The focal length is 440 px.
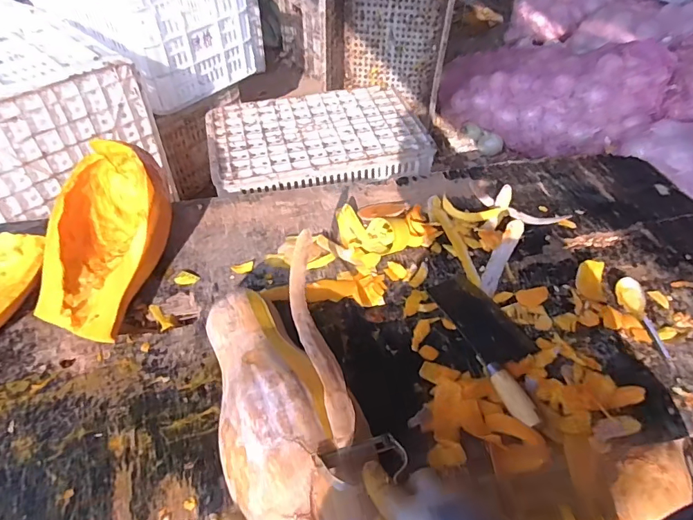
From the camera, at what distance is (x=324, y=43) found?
1365 millimetres

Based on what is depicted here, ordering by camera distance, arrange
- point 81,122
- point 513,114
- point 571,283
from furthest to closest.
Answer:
point 513,114 > point 81,122 > point 571,283

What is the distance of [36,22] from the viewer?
0.936 m

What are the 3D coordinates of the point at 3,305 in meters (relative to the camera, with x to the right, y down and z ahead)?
(-0.484, 0.064, 0.629)

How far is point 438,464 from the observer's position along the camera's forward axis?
1.769ft

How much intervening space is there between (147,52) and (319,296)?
2.566 ft

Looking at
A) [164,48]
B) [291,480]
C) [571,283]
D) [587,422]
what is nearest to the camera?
[291,480]

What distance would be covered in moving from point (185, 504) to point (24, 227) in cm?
60.9

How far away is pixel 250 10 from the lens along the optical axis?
173.5 cm

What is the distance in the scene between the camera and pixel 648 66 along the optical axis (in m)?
1.286

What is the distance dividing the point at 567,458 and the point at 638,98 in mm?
1187

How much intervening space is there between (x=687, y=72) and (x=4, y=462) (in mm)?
1844

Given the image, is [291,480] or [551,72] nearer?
[291,480]

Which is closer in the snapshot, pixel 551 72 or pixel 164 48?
pixel 164 48

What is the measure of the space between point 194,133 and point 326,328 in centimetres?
87.3

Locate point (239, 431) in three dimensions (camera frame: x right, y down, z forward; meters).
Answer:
(-0.107, 0.171, 0.442)

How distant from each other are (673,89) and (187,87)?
1.402m

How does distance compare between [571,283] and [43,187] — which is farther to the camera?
[43,187]

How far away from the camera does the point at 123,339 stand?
0.666 metres

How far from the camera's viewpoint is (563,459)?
545 millimetres

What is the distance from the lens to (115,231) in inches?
30.79

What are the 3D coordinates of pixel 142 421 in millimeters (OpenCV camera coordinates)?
(-267, 212, 580)

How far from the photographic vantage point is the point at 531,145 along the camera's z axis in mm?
1409
